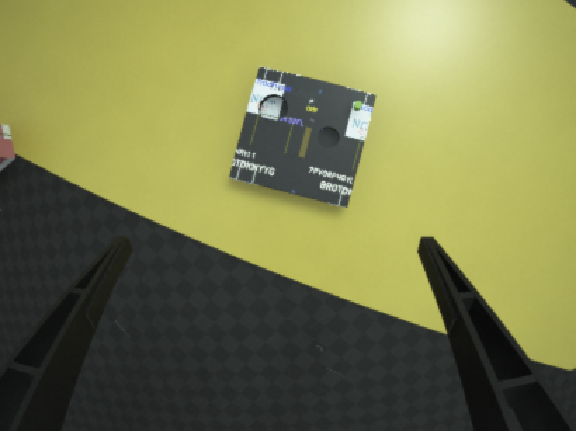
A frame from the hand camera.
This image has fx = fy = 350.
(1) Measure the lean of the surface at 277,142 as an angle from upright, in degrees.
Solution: 90°
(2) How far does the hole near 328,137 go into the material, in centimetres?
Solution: 0.4 centimetres
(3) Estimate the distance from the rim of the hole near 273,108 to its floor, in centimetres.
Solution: 0.7 centimetres
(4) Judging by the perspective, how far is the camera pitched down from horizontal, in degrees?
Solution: 83°
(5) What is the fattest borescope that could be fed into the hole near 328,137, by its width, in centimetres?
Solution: 1.2 centimetres
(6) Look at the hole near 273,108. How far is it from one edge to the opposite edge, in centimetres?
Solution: 1.6 centimetres
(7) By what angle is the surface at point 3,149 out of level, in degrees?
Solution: 90°
